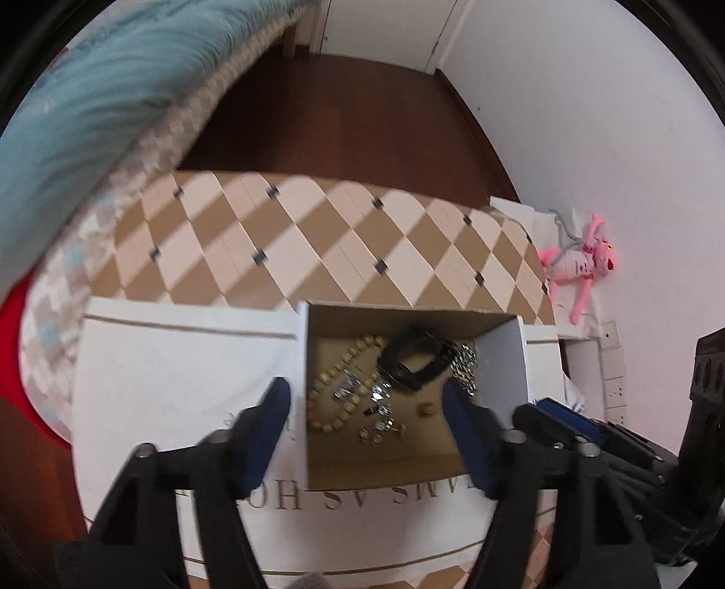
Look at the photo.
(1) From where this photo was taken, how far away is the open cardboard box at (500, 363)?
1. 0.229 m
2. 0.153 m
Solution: 1
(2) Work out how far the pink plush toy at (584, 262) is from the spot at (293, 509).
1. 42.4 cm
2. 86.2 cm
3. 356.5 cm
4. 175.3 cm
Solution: 2
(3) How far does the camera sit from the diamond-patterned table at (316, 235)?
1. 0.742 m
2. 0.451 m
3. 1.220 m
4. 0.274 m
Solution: 4
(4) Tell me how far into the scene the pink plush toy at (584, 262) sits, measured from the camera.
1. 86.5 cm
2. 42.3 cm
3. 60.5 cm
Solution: 3
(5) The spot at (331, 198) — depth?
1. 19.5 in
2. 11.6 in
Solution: 2
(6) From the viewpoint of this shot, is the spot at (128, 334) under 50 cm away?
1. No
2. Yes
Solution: 2
